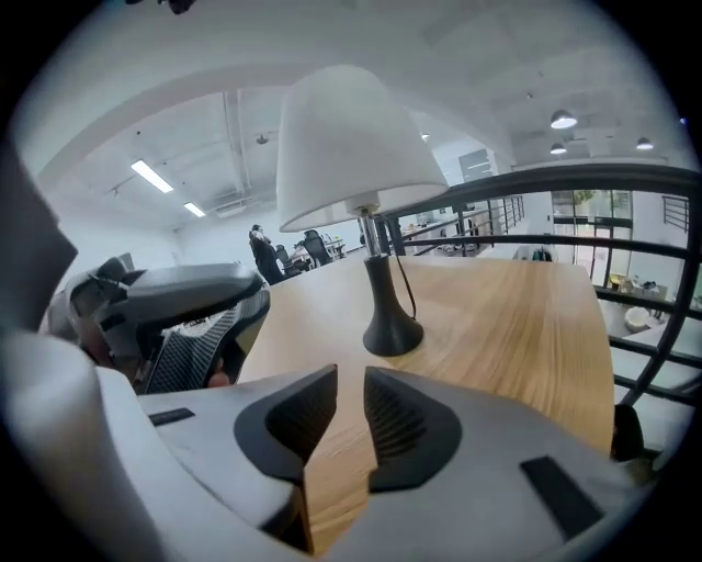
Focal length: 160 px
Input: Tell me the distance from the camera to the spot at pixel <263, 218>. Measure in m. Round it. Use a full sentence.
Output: Looking through the camera, the spot at pixel <263, 218> is about 4.8 m away.
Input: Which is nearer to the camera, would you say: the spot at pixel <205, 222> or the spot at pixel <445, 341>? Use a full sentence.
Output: When the spot at pixel <205, 222> and the spot at pixel <445, 341> are compared by distance to the camera, the closer is the spot at pixel <445, 341>.
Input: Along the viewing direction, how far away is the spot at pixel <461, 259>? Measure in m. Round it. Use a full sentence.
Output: The depth of the spot at pixel <461, 259> is 0.5 m.
